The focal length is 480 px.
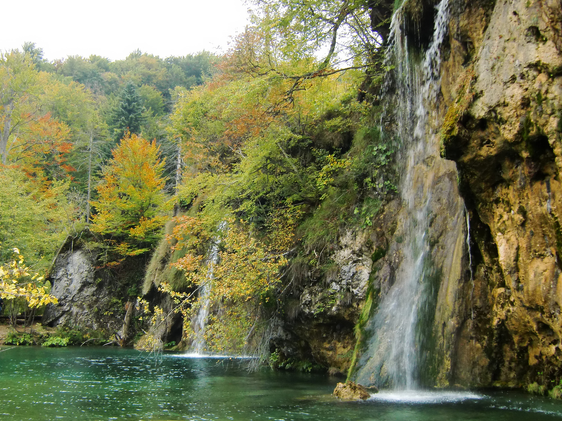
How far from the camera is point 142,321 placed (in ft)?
77.8

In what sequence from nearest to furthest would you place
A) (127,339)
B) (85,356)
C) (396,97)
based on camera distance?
(396,97), (85,356), (127,339)

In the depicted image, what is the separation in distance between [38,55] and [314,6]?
181 feet

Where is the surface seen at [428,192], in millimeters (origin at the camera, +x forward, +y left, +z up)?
(10196, -2999, 372)

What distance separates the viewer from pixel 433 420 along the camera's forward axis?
690 centimetres

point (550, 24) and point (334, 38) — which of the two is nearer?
point (550, 24)

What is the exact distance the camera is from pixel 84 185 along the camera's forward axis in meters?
33.2

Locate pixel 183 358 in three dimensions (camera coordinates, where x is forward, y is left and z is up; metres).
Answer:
(17.40, 3.60, -5.47)

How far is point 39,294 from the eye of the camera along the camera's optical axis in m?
5.55

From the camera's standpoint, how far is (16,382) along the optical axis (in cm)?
1074

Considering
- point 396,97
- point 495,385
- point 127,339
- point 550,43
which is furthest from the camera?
point 127,339

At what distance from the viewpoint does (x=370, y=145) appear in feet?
40.5

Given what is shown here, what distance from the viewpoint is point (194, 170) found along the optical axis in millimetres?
23714

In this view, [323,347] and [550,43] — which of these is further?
[323,347]

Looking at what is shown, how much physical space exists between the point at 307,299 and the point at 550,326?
19.6ft

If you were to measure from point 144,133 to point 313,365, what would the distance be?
2537cm

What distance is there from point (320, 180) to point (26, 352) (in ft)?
46.6

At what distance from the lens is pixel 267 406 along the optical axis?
27.1ft

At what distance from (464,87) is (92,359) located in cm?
1468

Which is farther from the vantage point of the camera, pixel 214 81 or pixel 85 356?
pixel 214 81

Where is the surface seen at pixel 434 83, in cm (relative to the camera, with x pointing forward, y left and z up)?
(1013, -311, 259)

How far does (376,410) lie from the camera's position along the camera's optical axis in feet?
25.1

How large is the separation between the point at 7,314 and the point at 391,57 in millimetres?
23981
